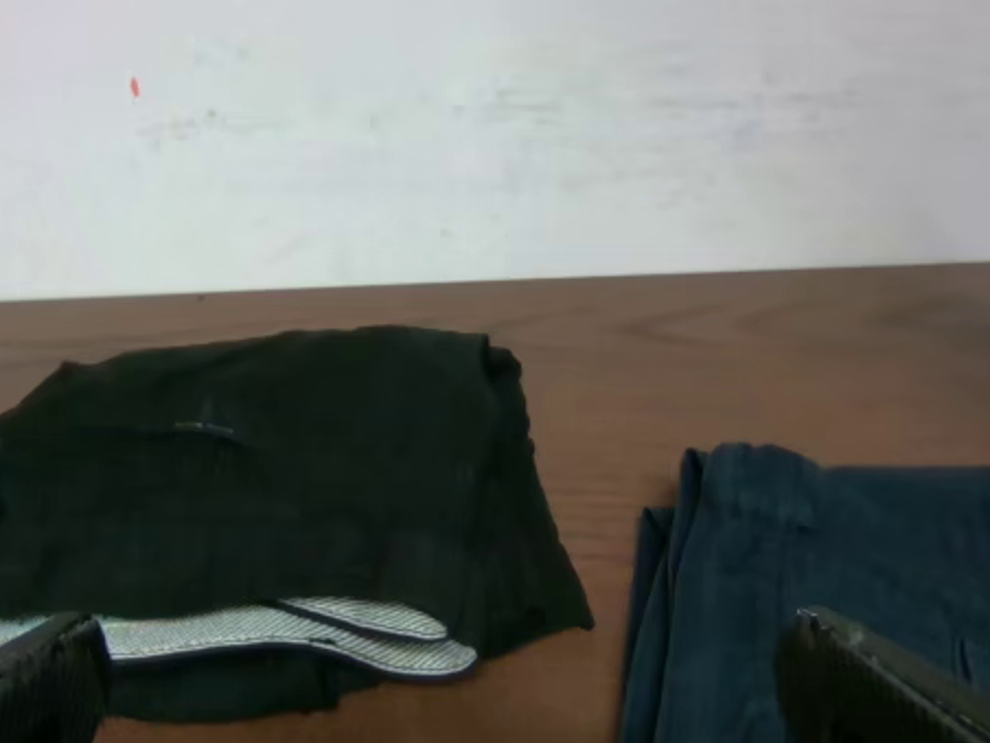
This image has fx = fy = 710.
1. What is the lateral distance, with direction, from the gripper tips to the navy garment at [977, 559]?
right by 0.211 m
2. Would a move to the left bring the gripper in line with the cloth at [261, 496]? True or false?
true
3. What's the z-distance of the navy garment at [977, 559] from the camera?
0.279 m
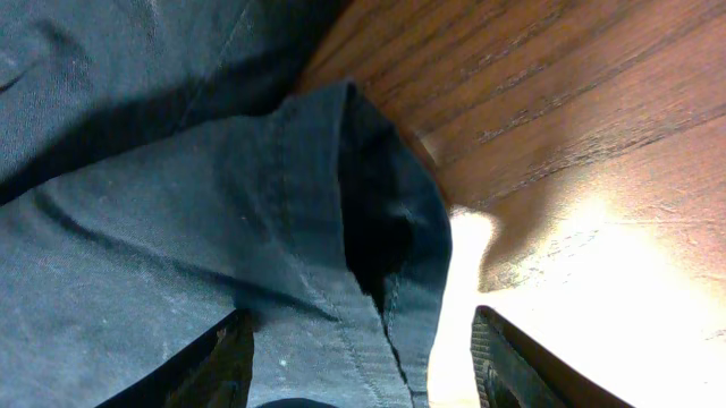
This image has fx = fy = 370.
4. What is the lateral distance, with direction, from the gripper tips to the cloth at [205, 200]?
left by 0.041 m
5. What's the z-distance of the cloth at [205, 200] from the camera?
0.098 m
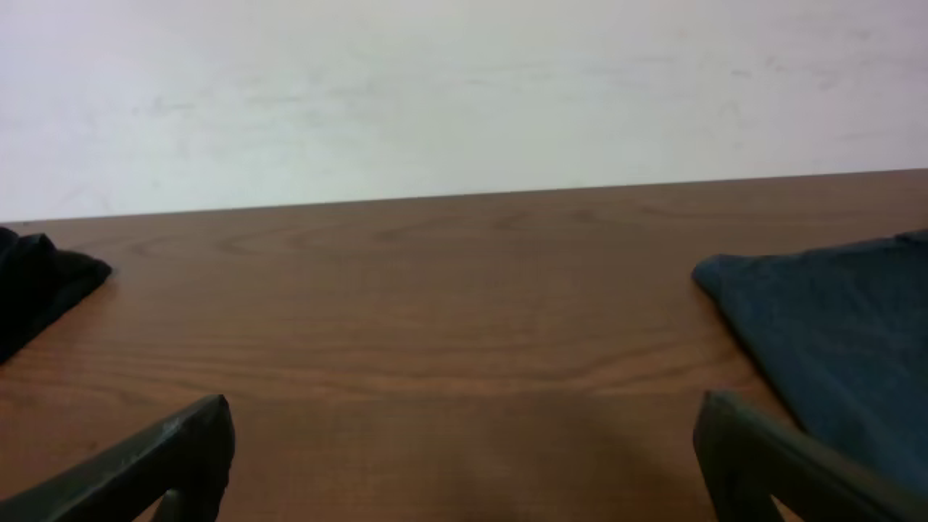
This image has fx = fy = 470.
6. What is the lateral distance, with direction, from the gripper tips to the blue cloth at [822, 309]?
right by 0.256 m
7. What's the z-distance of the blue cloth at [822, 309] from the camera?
0.330 m
